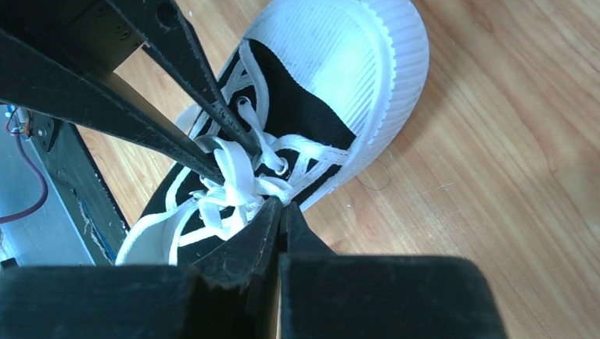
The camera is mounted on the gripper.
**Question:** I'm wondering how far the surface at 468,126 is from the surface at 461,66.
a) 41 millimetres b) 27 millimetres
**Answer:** b

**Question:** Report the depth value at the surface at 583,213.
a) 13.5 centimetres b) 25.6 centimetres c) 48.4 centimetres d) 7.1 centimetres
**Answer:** a

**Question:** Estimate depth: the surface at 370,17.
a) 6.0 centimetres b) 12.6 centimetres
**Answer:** b

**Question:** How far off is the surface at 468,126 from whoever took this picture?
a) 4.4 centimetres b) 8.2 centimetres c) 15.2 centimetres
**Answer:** c

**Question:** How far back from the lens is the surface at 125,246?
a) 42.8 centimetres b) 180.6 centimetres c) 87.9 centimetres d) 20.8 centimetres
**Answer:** d

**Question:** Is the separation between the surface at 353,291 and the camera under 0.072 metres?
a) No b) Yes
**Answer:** b

